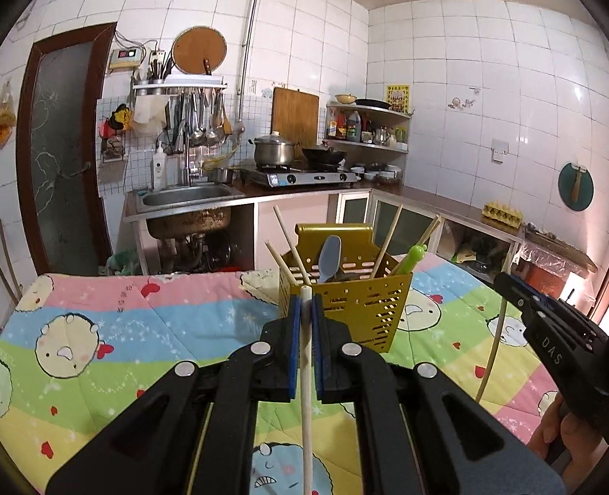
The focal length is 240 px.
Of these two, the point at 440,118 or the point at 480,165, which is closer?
the point at 480,165

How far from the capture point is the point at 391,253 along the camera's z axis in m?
1.675

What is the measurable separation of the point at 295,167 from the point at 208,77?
0.854 metres

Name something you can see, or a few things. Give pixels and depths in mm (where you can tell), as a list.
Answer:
- sink (187, 200)
- colourful cartoon quilt (108, 330): 271 mm
- pale chopstick (306, 405)
- pot (274, 151): 1298 mm
- grey spoon (330, 257): 298 mm
- green-handled utensil (410, 259): 261 mm

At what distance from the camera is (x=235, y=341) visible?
31.4cm

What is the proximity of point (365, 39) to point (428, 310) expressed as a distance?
2687 mm

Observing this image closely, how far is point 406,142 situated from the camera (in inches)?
74.20

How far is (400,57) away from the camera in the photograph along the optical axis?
1.629m

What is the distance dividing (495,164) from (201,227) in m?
2.018

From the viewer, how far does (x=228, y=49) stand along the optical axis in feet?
3.799

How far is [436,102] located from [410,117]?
29.6 centimetres

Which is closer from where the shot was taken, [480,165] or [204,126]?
[204,126]

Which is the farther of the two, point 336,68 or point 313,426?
point 336,68

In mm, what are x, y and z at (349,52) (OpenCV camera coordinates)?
(433, -1853, 1747)

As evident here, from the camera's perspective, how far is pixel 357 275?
0.340 meters

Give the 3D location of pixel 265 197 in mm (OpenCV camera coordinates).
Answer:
(-187, -239, 1142)

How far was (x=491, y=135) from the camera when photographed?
4.237 feet

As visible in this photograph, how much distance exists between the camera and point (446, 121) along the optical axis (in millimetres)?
1556
